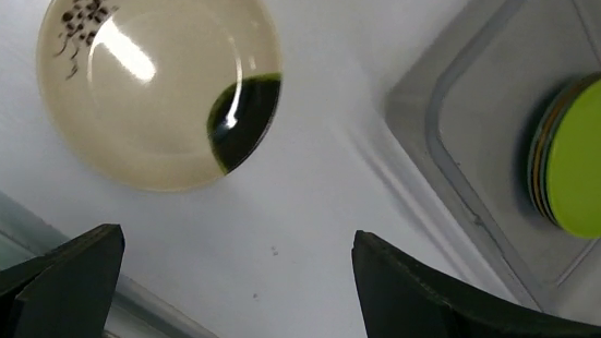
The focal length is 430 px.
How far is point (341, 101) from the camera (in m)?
0.331
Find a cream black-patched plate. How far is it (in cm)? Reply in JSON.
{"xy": [158, 56], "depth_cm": 27.8}
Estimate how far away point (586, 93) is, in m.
0.375
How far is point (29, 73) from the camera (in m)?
0.257
